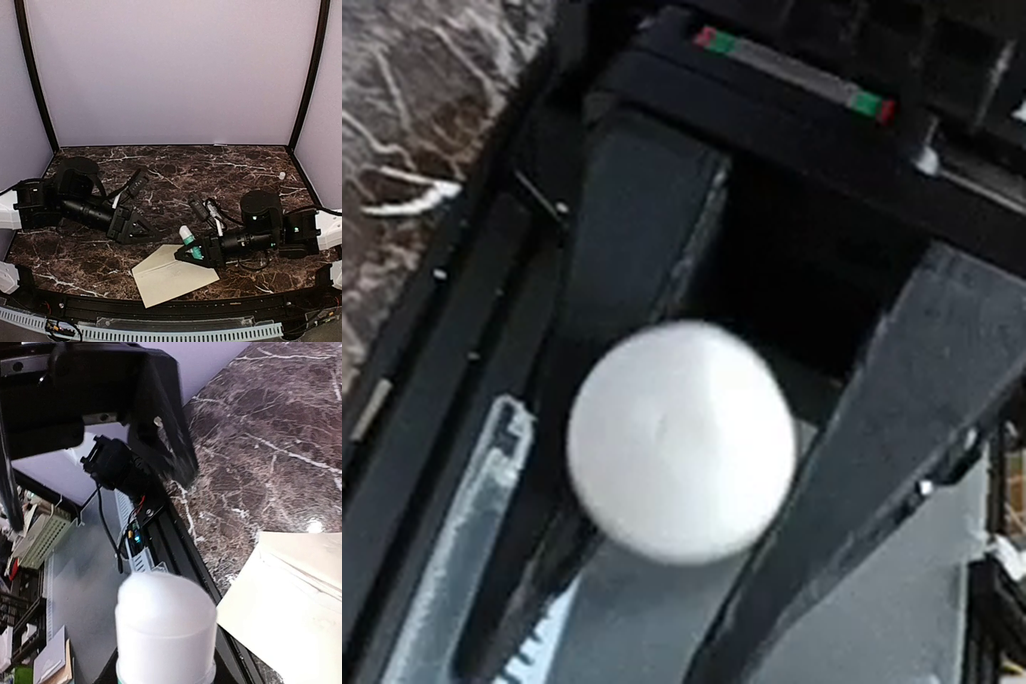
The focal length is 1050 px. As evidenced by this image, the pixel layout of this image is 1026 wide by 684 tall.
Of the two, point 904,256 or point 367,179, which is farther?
point 367,179

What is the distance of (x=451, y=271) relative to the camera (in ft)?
1.380

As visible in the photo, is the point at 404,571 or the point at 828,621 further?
the point at 828,621

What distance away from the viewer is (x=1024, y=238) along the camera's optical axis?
134 millimetres

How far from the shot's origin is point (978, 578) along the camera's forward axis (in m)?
0.767

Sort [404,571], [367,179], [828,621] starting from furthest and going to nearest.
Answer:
1. [828,621]
2. [367,179]
3. [404,571]

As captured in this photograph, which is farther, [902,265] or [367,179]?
[367,179]

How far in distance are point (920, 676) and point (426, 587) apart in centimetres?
41.0

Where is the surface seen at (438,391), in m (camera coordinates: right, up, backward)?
(-0.094, -0.019, -0.395)

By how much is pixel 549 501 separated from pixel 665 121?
0.177 ft

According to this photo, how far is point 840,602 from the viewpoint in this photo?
59.8cm

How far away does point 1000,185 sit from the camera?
14.1cm

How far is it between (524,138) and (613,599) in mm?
215

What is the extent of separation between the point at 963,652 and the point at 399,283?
519 mm

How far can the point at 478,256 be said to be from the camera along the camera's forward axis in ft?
1.433

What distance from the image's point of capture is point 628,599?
0.445 meters

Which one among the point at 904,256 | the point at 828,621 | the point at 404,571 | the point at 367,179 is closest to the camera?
the point at 904,256

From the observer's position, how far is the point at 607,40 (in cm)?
15.6

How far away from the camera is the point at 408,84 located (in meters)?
0.432

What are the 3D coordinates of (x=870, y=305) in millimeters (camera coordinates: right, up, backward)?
(27, 5, -152)

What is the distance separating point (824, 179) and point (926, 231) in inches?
0.59

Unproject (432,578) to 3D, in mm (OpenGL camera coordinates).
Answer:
(-88, -84, -360)
